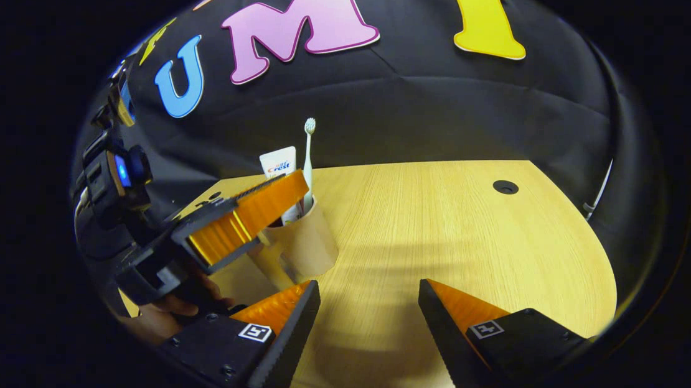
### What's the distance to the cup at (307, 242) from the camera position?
about 20.4 centimetres

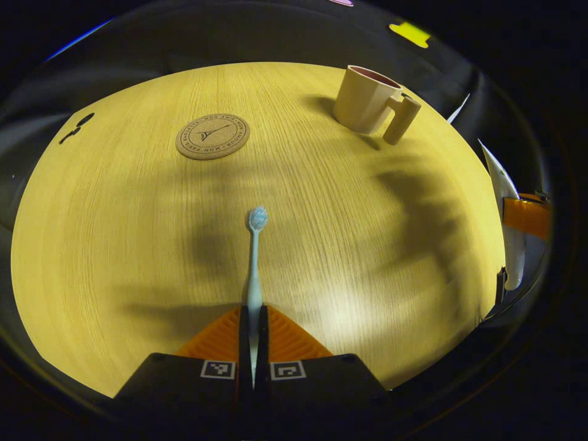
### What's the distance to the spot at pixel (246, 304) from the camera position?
about 13.6 centimetres

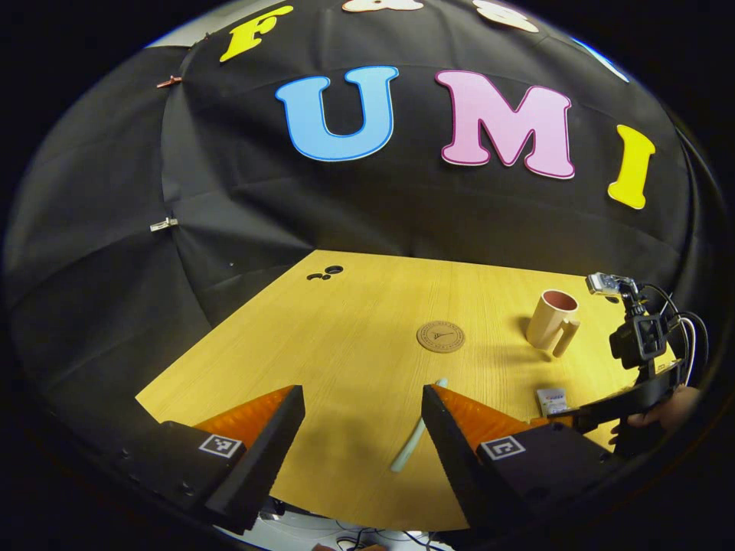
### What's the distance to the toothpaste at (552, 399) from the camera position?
about 23.9 centimetres

